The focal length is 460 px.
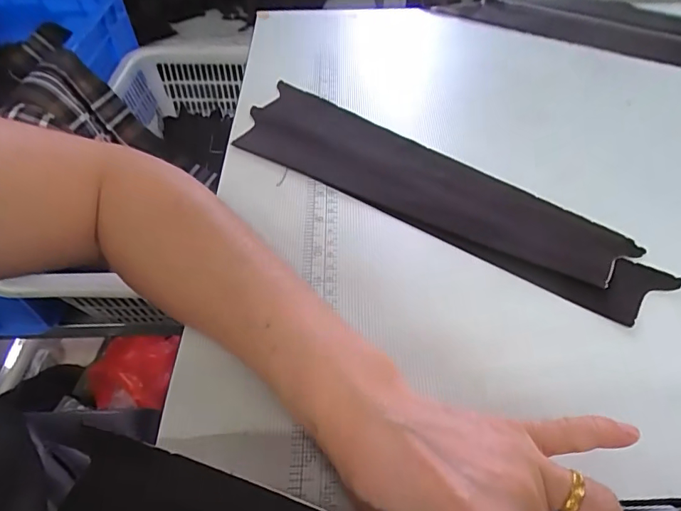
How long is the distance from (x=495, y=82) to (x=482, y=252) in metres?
0.584

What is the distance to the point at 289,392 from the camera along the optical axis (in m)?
0.212

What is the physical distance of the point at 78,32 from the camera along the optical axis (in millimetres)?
729

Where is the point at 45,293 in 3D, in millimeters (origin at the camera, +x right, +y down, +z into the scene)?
(-262, 34, 425)

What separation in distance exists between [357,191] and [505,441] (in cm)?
19.9

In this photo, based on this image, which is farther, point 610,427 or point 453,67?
point 453,67

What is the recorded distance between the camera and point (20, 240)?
0.807ft

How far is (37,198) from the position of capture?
24.4 cm

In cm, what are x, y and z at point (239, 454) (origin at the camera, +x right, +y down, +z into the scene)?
(-4.8, 9.5, 22.4)

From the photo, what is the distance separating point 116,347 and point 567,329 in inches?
31.17

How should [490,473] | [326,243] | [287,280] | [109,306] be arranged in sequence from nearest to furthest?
[490,473] → [287,280] → [326,243] → [109,306]

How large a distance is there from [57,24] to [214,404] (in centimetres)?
73.6

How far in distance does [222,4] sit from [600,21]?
49.13 inches

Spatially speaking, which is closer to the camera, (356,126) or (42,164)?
(42,164)

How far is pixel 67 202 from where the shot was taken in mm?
249

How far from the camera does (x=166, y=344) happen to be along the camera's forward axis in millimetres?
873

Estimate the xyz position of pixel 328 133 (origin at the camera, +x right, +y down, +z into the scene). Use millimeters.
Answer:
(-9, -99, 376)

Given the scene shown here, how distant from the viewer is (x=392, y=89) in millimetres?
826

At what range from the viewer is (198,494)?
0.207 metres

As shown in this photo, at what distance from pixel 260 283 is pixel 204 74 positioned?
0.594m

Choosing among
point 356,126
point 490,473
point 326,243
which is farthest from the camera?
point 356,126

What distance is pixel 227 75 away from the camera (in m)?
0.713

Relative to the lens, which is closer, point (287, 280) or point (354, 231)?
point (287, 280)
